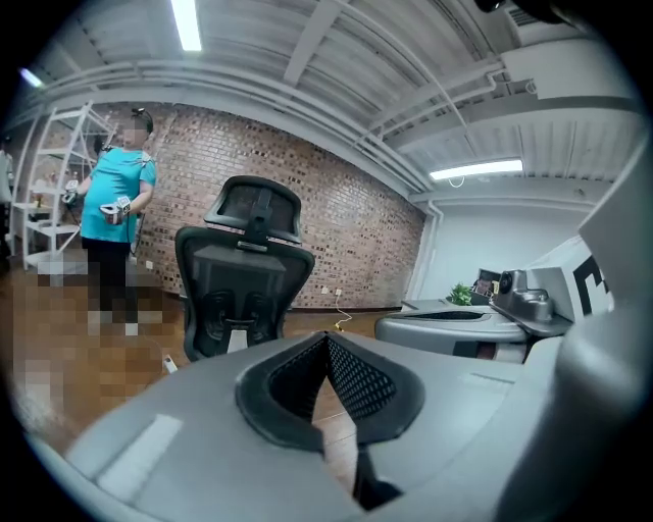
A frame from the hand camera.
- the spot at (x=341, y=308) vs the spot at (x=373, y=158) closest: spot at (x=373, y=158)
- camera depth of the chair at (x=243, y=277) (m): 0.53
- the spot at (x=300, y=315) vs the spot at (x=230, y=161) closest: spot at (x=230, y=161)
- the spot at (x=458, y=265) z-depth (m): 2.37
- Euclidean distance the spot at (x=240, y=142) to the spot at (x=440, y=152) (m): 2.94
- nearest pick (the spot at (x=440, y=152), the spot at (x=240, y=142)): spot at (x=240, y=142)
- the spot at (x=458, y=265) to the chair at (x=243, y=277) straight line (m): 3.32
